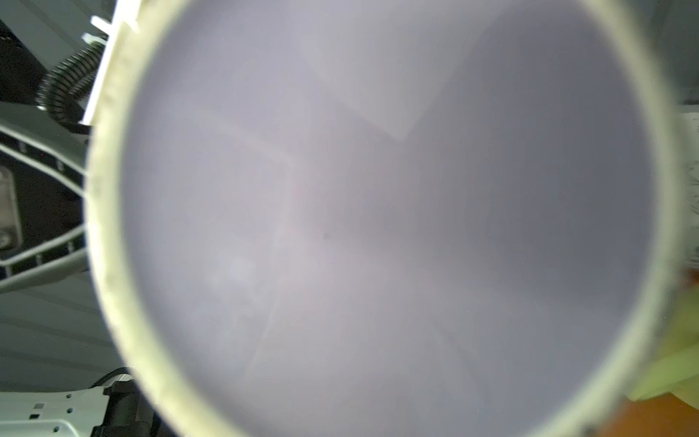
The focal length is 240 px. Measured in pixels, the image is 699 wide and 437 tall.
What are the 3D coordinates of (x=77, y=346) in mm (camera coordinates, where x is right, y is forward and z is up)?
(-576, 539, -271)

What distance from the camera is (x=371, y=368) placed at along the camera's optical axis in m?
0.084

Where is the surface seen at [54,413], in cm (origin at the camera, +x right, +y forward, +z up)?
(-35.2, 30.2, -23.0)

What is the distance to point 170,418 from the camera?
9.6cm

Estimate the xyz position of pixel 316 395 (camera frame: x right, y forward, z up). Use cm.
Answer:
(-0.6, 6.6, -4.6)

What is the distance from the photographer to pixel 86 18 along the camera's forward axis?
17.07 inches

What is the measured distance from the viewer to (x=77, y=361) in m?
0.548

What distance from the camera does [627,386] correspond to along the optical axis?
9.1 cm

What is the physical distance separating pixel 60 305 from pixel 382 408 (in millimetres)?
734

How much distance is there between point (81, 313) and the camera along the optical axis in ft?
1.743

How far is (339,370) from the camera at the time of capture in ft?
0.293

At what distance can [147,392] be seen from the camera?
101 millimetres

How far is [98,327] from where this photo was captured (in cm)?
55.7
